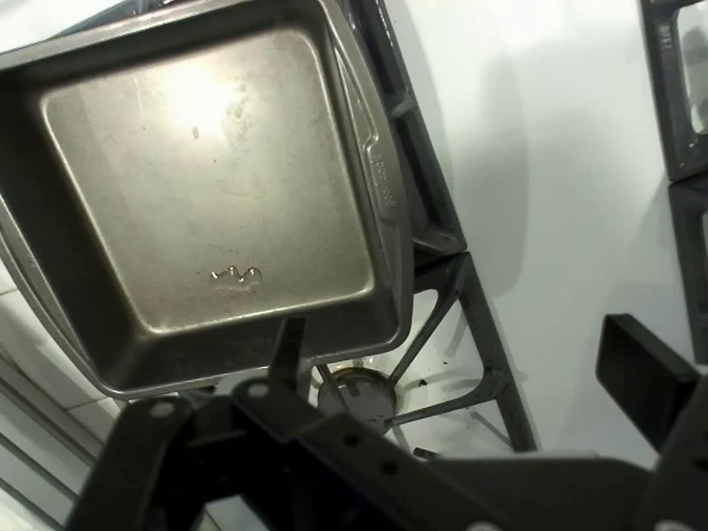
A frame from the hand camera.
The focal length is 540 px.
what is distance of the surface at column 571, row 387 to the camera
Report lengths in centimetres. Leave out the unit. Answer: 45.7
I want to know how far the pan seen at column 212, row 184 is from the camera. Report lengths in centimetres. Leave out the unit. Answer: 34.9
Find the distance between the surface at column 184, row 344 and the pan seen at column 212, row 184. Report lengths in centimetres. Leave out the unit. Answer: 12.0
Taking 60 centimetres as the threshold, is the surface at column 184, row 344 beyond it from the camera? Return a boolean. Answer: False
